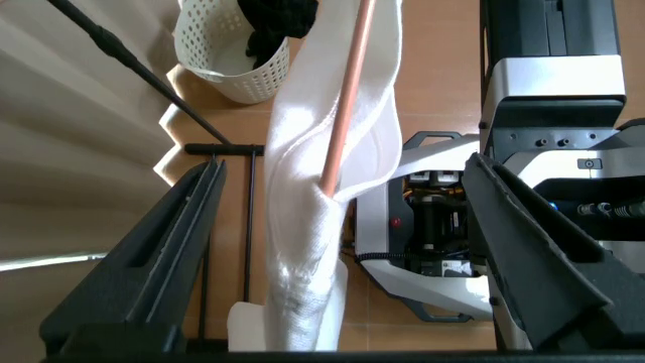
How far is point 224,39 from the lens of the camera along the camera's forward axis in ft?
4.56

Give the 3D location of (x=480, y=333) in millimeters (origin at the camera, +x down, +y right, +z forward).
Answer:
(577, 608, 1231)

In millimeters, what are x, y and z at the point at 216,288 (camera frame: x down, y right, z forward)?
(425, -410, 1286)

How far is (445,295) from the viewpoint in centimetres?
100.6

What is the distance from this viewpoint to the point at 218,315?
1270 millimetres

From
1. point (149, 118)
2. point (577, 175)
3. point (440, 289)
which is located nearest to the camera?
point (577, 175)

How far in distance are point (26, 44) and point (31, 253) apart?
44.9 centimetres

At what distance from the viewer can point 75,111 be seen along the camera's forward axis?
0.83 meters

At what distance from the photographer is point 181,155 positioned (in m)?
1.37

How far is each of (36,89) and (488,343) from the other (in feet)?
5.15

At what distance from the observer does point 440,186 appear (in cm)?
116.9

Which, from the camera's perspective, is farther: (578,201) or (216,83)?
(216,83)

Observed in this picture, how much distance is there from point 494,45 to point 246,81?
85.7 centimetres

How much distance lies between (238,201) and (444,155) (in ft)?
2.65

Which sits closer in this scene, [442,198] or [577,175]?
[577,175]

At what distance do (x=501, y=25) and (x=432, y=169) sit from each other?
69.4 centimetres

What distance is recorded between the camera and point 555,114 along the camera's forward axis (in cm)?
41.1

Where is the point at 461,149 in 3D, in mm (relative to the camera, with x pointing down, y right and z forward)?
(-105, 466, 1079)

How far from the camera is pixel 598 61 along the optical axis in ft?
1.31

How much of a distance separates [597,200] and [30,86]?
3.359 feet

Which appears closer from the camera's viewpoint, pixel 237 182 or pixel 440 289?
pixel 440 289

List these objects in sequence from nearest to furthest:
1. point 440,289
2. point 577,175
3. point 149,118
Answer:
1. point 577,175
2. point 440,289
3. point 149,118

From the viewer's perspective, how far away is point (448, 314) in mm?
1039
